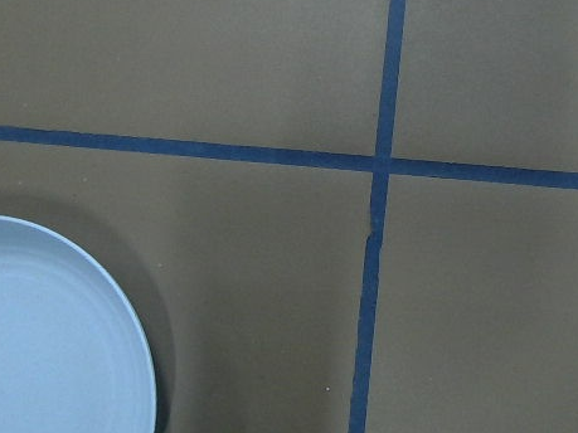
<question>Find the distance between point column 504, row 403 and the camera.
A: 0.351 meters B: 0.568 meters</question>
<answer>A</answer>
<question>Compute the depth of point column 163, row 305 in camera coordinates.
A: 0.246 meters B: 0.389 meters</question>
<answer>B</answer>
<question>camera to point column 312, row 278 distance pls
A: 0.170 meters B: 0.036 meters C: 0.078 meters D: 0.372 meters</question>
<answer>D</answer>
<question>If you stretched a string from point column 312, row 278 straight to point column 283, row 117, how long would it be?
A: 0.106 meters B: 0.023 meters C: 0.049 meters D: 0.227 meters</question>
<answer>A</answer>
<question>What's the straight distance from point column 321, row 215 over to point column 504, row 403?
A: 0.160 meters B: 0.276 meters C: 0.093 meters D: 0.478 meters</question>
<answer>A</answer>
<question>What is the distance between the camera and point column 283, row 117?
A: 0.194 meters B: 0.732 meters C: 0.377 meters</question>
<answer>C</answer>
